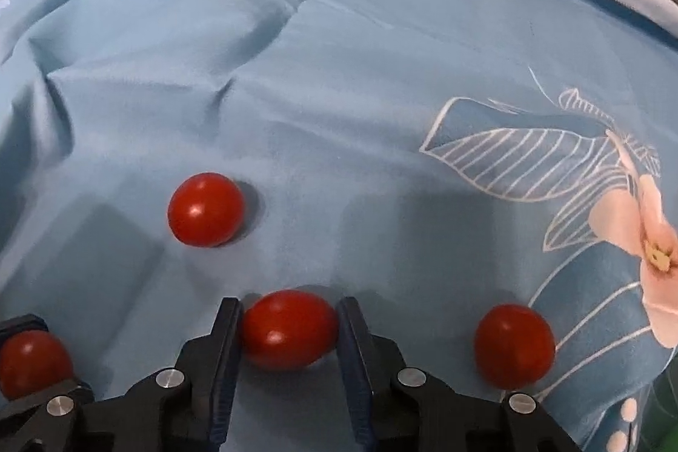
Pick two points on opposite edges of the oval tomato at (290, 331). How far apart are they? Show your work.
Actual span ≈ 2.5 cm
Edge pixels: (290, 289), (290, 370)
Span in pixels = 370 − 289 = 81 px
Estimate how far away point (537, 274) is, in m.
0.119
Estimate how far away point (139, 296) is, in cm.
13.2
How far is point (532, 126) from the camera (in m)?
0.125
